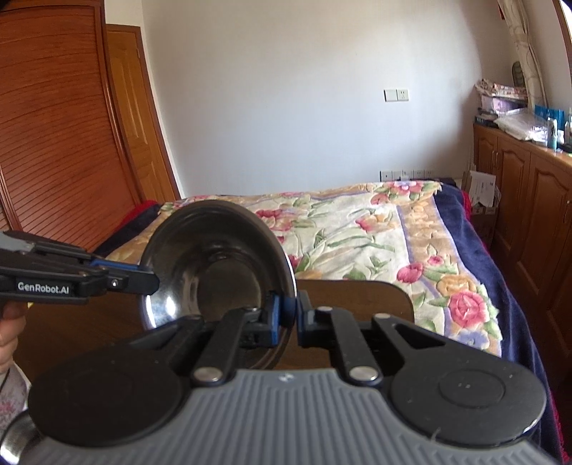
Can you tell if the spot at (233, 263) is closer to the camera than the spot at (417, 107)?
yes
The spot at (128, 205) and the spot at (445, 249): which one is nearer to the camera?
The spot at (445, 249), I think.
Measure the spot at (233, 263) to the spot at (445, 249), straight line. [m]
That's roughly 0.64 m.
